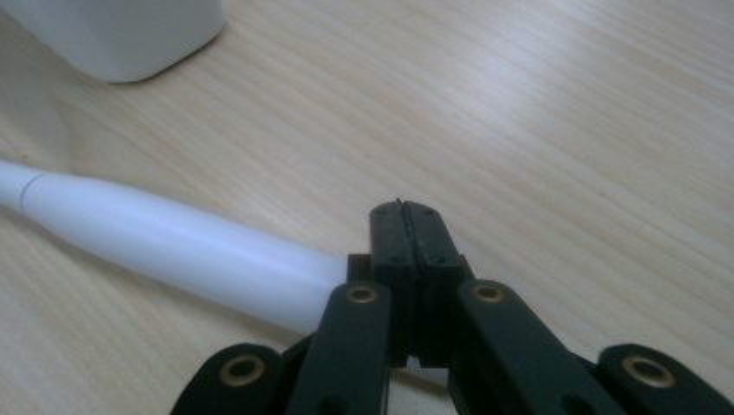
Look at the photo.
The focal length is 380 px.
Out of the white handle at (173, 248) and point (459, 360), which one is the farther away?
white handle at (173, 248)
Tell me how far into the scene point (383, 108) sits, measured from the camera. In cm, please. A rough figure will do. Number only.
17
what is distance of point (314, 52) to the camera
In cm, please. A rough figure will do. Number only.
18
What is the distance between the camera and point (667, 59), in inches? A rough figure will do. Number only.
8
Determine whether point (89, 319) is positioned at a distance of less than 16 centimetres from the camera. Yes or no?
yes
